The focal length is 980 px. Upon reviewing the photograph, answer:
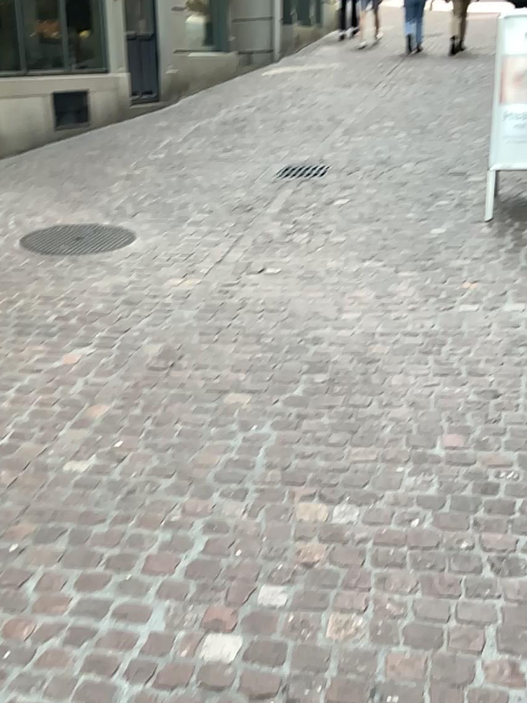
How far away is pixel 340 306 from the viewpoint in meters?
4.67

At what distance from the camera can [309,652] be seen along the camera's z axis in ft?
7.51

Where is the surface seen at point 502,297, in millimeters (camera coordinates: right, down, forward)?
(1102, -248, 4648)

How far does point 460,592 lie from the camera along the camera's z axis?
2.49m

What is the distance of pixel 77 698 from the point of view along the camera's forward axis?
216 centimetres

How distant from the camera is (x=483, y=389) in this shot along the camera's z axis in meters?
3.67

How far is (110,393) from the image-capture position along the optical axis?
3.80m

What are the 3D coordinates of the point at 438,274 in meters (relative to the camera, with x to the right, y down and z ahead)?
(0.87, -0.39, 5.05)

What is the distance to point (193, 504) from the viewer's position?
296 centimetres

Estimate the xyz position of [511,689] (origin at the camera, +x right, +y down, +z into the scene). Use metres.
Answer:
(0.54, 0.74, 2.13)

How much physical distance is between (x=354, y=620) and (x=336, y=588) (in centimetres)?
15

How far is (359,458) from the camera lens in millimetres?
3202

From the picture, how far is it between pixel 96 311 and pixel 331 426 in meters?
1.73

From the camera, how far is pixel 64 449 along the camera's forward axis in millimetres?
3354
